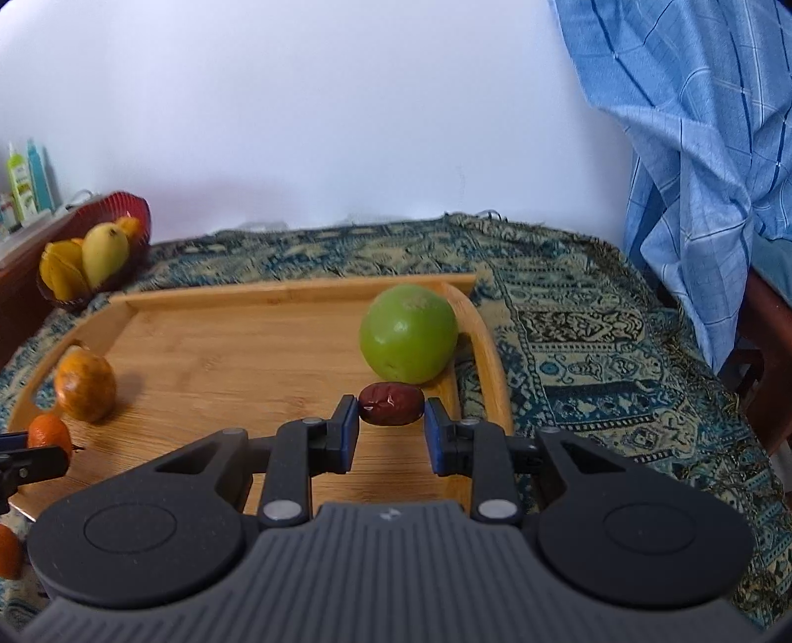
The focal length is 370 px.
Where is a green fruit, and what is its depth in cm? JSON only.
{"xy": [408, 329], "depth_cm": 20.0}
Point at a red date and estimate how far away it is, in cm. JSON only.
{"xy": [383, 402], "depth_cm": 13.8}
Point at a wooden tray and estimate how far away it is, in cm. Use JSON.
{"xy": [257, 358], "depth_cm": 25.7}
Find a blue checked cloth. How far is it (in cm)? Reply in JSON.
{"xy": [697, 184], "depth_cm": 28.0}
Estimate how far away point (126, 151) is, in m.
0.521
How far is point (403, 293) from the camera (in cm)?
21.0
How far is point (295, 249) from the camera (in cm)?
44.2
